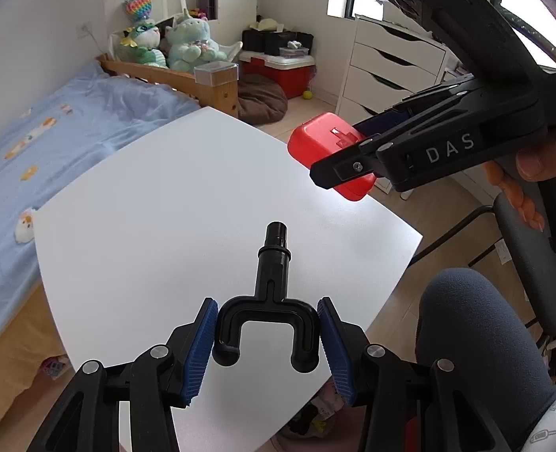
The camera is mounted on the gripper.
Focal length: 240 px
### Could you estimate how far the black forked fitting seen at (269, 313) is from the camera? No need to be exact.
Approximately 0.11 meters.

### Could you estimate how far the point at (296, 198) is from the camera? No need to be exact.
Approximately 0.26 meters.

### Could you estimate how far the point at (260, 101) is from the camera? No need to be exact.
Approximately 1.25 meters.

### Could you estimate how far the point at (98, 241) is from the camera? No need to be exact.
Approximately 0.20 meters.

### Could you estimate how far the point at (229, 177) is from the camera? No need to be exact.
Approximately 0.27 meters.

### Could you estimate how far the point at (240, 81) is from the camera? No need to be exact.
Approximately 1.37 meters.

